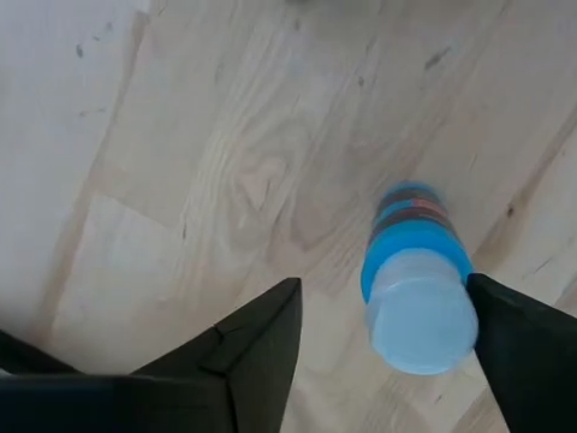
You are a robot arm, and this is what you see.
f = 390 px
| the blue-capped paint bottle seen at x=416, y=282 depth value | 9.9 cm |
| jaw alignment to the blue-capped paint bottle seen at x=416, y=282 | right by 0.8 cm, up by 0.8 cm |
